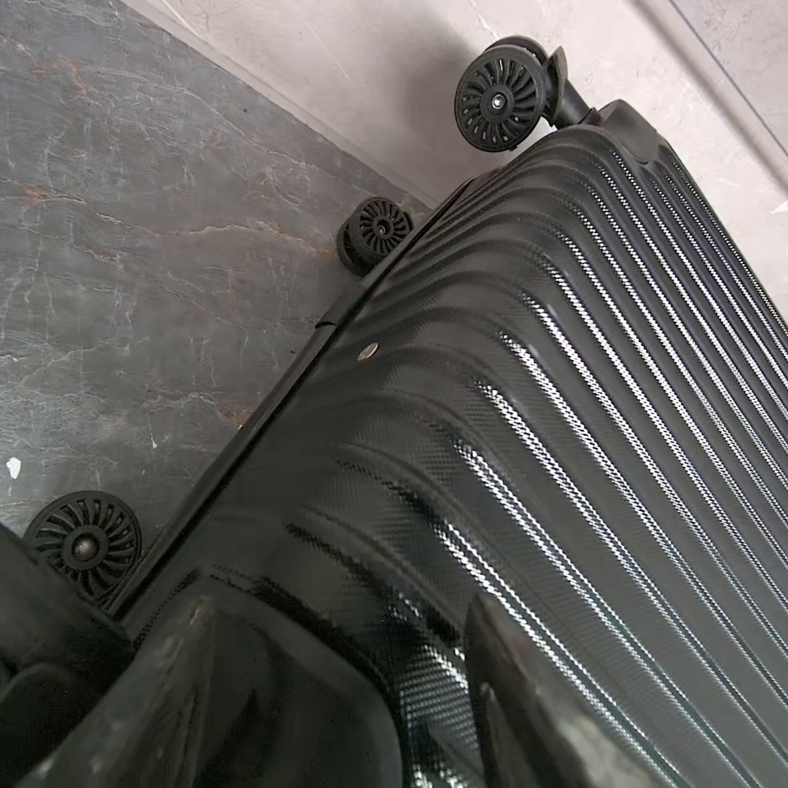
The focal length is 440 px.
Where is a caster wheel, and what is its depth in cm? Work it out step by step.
Location: (505, 83)
Endpoints: (462, 77), (539, 118)
Apparent span = √((539 − 462)² + (118 − 77)²) = 87 px
Real span ≈ 5.4 cm
Depth = focal length × real span / apparent span = 440 × 5.4 / 87 = 27.3 cm
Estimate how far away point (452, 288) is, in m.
0.15
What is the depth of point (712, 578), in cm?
16.4
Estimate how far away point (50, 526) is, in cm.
23.6
